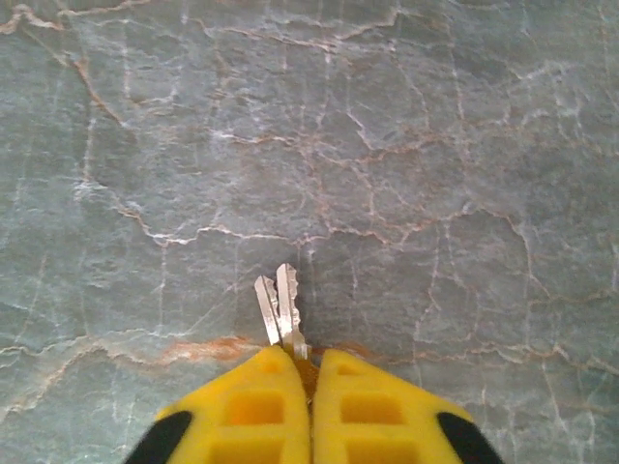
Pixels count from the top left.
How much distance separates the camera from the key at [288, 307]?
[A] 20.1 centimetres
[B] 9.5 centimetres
[B]
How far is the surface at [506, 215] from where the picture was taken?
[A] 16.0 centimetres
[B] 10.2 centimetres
[B]
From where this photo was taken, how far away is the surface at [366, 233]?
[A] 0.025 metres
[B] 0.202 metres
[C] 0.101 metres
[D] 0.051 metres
[C]
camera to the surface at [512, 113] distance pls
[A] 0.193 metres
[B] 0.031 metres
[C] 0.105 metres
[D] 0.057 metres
[C]
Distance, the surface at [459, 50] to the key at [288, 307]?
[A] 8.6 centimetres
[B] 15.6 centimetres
[A]
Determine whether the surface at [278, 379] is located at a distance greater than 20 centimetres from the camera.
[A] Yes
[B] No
[B]
